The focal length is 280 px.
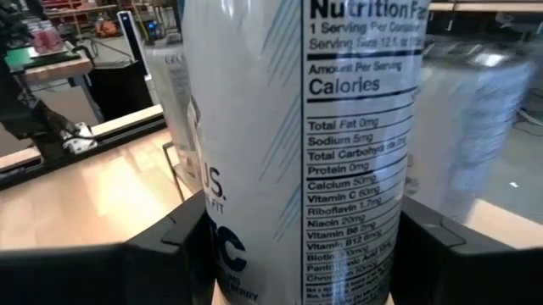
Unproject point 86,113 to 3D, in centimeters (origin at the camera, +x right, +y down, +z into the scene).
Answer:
(-119.5, -25.7, 175.1)

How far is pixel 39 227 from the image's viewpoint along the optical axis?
489 mm

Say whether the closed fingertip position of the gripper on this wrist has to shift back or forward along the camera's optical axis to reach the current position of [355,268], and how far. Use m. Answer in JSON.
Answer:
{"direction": "back", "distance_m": 0.040}

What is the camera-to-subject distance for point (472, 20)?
2.161 metres

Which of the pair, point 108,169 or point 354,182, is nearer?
point 354,182

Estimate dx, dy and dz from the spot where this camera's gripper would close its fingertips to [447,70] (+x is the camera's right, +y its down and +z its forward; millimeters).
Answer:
(88, -65, 46)

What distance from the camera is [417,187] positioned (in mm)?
198

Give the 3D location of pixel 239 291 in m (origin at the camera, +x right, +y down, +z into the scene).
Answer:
(-0.009, 0.038, 0.075)

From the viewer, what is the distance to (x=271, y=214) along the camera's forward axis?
64mm

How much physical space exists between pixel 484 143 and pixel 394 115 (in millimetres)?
154

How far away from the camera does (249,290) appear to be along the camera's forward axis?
0.073m

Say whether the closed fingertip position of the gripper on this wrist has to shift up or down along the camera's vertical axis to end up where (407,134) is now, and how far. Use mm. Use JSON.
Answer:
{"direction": "up", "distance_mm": 23}

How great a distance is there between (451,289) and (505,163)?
7.690ft

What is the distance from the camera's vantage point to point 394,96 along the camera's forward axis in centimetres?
6.0

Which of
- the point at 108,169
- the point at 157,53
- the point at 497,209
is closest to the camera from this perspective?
the point at 157,53

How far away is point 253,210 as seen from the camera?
0.065m

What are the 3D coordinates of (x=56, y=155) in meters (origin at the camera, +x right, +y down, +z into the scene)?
(-0.518, 0.006, 0.651)

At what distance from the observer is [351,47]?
0.054 meters

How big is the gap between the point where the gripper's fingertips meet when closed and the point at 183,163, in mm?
253

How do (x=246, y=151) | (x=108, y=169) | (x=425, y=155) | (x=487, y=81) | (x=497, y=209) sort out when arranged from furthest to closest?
(x=108, y=169) → (x=497, y=209) → (x=425, y=155) → (x=487, y=81) → (x=246, y=151)

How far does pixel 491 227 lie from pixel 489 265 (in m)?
0.457

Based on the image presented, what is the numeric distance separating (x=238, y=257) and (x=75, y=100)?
2.045m

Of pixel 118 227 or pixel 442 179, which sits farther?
pixel 118 227

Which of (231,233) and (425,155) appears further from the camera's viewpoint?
(425,155)

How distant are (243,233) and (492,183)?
2133mm

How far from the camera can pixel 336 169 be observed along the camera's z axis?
2.38 inches
